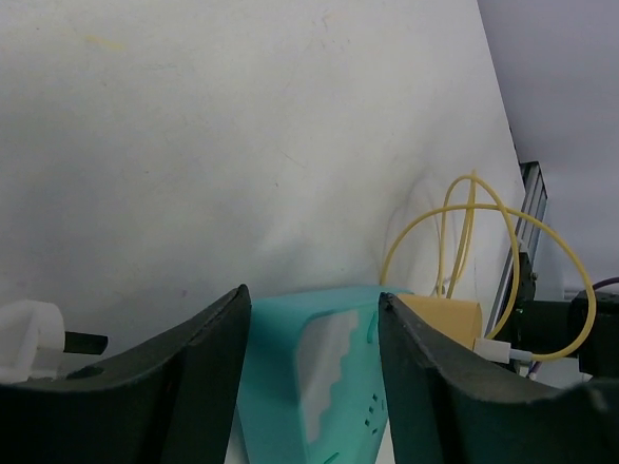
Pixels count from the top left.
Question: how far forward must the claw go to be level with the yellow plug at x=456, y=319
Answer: 2.1 cm

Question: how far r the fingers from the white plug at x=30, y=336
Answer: 8.5 cm

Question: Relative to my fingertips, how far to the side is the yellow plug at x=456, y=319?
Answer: 6.7 cm to the right

